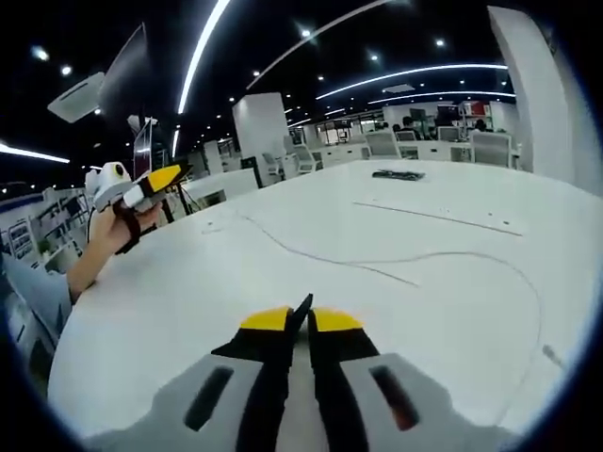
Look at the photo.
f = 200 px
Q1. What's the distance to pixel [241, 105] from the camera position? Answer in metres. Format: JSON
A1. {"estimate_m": 4.327}

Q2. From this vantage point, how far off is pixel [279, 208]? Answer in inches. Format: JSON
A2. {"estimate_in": 17.1}

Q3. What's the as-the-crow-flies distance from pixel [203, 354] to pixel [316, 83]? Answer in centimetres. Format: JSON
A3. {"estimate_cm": 582.5}

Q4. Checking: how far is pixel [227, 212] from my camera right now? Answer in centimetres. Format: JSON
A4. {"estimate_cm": 50.9}

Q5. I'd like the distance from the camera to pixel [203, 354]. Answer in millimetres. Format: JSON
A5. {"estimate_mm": 115}

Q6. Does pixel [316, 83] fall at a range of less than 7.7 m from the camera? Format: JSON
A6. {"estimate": true}

